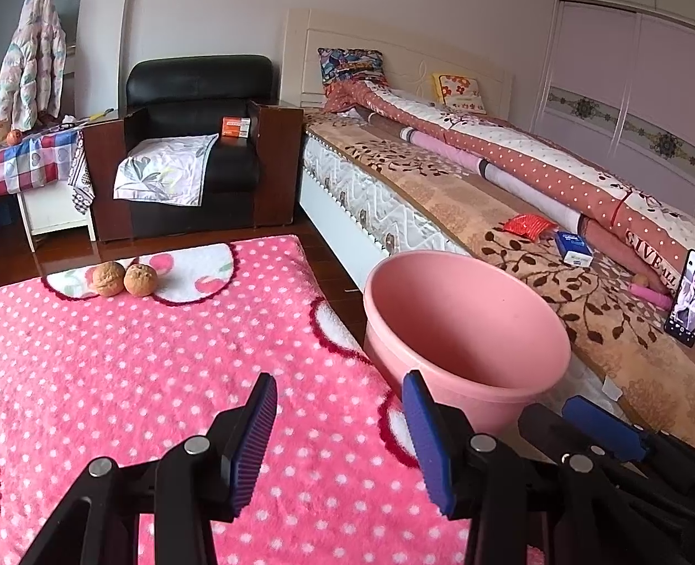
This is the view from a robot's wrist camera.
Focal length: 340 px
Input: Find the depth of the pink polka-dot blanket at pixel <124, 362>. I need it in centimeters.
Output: approximately 23.9 centimetres
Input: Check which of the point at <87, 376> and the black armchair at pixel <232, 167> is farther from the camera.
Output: the black armchair at pixel <232, 167>
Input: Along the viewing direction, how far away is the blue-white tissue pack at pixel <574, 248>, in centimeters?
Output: approximately 48.5 centimetres
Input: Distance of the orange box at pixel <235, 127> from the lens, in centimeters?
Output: approximately 147.0 centimetres
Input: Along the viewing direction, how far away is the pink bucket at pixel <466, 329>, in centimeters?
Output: approximately 44.1 centimetres
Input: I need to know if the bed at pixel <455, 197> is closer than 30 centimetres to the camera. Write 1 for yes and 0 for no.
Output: 0
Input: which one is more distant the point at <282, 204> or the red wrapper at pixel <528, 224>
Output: the point at <282, 204>
